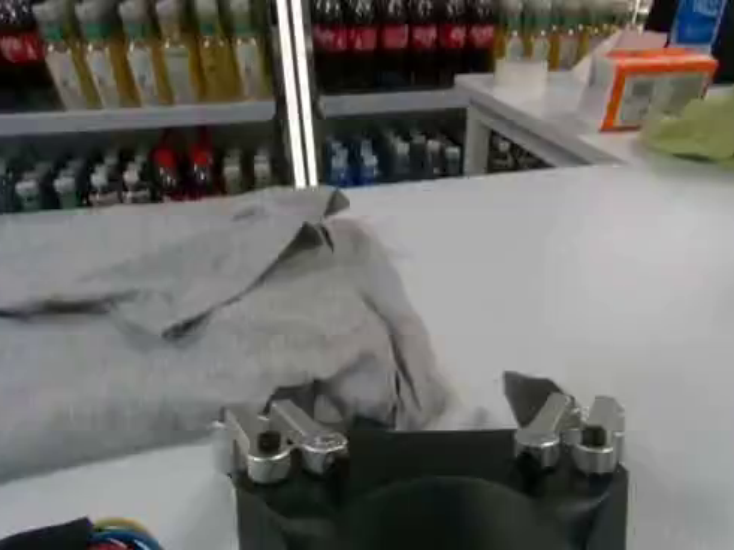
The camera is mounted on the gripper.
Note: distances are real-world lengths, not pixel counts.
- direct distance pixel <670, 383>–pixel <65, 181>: 49 inches
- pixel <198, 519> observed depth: 7 inches
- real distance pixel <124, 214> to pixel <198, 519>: 12 inches
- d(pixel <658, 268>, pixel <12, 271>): 17 inches
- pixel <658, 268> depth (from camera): 13 inches
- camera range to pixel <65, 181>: 45 inches
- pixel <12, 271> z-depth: 14 inches
